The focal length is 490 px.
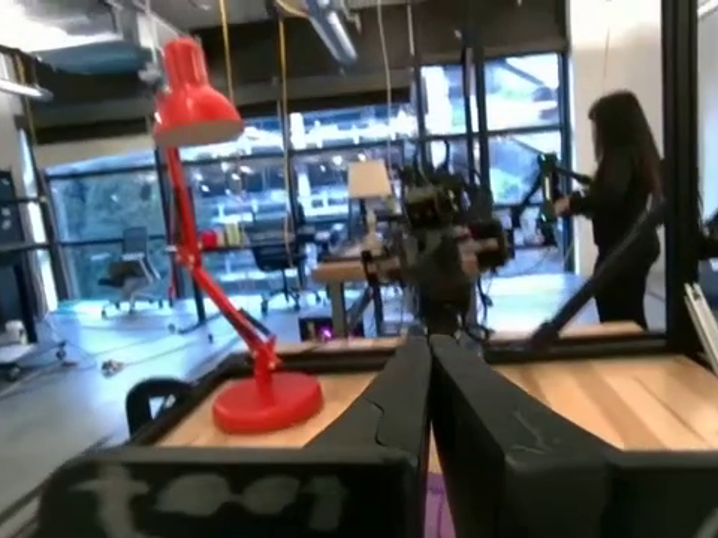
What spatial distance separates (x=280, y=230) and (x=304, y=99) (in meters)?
1.172

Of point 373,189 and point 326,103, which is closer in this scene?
point 373,189

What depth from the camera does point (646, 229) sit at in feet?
2.251

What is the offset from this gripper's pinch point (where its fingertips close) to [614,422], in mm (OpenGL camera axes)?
(273, -154, -420)

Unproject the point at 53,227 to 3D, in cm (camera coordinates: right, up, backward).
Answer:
(-299.8, 40.3, -491.4)

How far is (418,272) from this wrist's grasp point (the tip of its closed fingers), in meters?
0.473

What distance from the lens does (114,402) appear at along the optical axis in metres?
3.134

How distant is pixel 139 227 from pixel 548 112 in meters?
3.978

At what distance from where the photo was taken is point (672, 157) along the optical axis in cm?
64.1

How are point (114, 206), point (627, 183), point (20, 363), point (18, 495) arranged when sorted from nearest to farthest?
point (627, 183), point (18, 495), point (20, 363), point (114, 206)

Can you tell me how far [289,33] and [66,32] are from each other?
1.790 metres

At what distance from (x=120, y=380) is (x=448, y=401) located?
12.937 ft

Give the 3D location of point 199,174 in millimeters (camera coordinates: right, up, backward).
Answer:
(-1441, 863, -4501)

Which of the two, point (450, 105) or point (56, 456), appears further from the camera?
point (450, 105)

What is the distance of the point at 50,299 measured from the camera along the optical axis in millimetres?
4947

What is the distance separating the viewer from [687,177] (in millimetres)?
639

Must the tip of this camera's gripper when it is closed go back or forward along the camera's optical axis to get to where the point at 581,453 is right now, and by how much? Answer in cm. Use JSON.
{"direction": "back", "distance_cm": 5.4}

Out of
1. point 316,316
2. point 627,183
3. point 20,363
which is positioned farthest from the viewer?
point 20,363

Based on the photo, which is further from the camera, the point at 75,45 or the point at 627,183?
the point at 75,45

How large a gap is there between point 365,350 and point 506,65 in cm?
396.4

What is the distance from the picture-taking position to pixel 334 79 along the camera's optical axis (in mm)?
4223

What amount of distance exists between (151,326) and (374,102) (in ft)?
9.716

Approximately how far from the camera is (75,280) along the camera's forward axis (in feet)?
16.345

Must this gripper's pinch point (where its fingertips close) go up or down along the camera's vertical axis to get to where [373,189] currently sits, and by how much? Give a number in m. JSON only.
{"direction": "up", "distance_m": 0.496}

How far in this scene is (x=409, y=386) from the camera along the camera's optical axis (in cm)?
7.8

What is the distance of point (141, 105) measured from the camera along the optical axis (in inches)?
184.44

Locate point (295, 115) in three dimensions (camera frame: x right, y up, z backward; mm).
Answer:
(-553, 1349, -4315)
